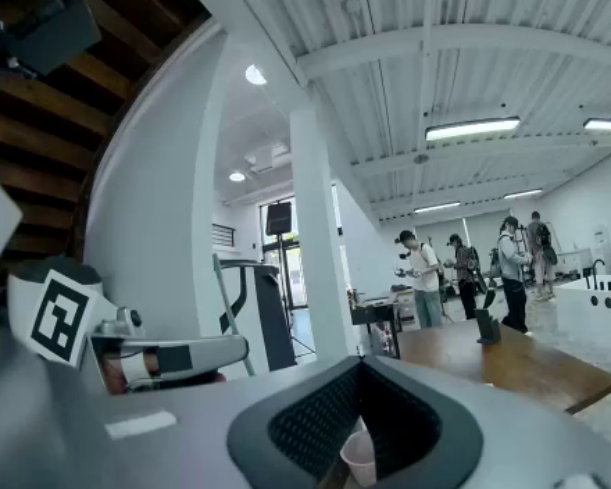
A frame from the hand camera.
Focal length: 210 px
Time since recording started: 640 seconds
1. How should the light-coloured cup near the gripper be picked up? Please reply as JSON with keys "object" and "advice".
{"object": "light-coloured cup", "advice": "Grip it gently by the sides and keep it upright, so it isn't crushed or tipped."}
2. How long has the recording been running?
640 seconds
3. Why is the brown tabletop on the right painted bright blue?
It isn't blue; the tabletop on the right is brown.
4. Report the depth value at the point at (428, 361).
The camera is 0.68 m from the point at (428, 361).
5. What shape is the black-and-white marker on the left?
Square
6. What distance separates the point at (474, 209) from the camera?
Depth: 3.37 m.
